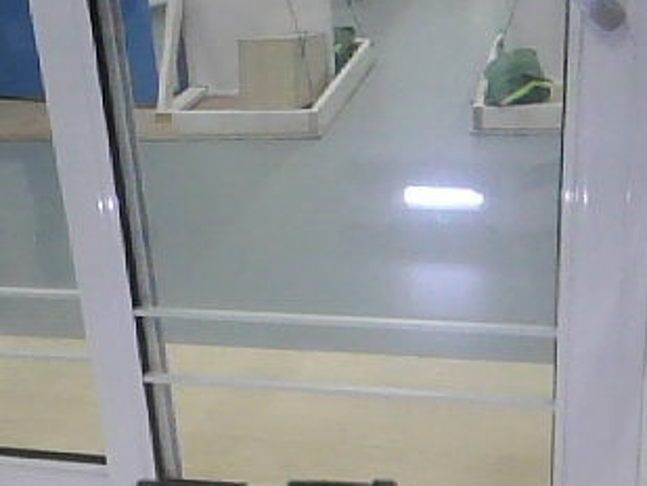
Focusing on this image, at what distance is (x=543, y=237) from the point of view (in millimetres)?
1299

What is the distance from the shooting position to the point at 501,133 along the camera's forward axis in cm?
126.8

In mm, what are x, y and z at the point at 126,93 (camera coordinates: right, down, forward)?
(-258, -196, 1354)

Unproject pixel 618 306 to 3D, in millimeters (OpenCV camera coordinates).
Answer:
(357, 78, 1277)

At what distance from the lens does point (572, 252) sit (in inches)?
50.05

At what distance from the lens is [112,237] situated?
141.0 cm

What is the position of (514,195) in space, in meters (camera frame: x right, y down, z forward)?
(0.233, -0.057, 1.289)

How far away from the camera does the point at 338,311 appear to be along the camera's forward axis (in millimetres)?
1391

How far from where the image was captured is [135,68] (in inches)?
53.01

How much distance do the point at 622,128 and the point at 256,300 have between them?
522 millimetres

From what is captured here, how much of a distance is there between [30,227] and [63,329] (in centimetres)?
16.5

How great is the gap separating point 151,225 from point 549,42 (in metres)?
0.570

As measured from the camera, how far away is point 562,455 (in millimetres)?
1375

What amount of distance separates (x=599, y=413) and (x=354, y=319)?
33.2 cm

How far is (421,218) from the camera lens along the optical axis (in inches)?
52.17

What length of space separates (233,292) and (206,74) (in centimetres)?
30.0

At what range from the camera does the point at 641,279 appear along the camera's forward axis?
1261 mm
